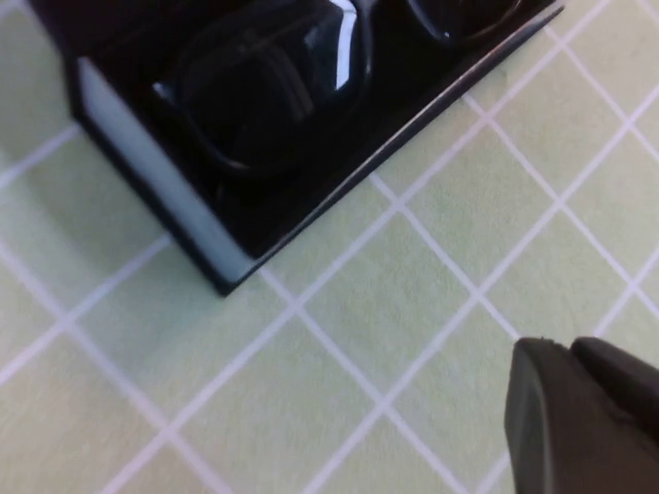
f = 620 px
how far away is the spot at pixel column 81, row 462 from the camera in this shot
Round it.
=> 0.17m
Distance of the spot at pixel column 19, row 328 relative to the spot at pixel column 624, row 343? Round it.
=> 0.20m
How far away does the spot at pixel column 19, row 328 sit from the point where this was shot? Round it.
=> 0.17m
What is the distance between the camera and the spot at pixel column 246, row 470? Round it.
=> 0.18m
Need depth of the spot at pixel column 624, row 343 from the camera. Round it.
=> 0.22m
